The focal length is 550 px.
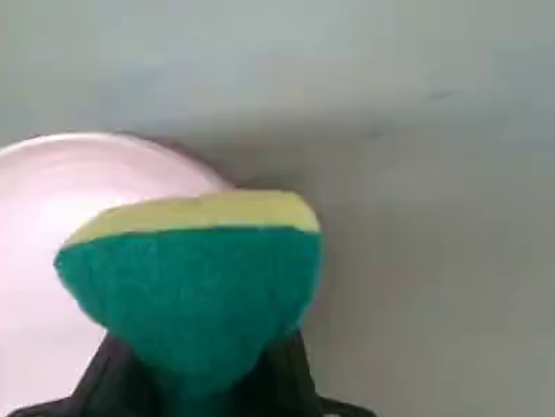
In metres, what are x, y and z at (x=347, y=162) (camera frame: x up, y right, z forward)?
(0.024, 0.035, 0.286)

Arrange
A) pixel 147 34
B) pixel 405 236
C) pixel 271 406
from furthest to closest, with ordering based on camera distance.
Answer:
pixel 405 236
pixel 147 34
pixel 271 406

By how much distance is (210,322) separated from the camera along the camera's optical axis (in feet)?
0.405

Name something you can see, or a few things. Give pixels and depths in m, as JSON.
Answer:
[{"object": "sponge", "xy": [189, 276], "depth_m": 0.121}]

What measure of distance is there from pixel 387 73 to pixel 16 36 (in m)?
0.187

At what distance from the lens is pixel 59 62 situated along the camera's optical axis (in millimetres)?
267

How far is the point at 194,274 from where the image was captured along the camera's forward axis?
121mm

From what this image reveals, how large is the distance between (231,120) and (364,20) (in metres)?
0.082

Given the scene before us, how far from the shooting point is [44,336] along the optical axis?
294 mm

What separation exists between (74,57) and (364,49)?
5.71 inches

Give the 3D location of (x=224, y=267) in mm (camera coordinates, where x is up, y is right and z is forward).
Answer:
(-13, -12, 122)

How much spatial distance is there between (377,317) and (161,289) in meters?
0.204

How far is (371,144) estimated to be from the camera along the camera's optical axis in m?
0.285

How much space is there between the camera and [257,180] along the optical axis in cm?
28.6

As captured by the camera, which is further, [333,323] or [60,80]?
[333,323]

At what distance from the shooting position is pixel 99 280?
12.1 cm

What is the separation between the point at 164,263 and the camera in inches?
4.75
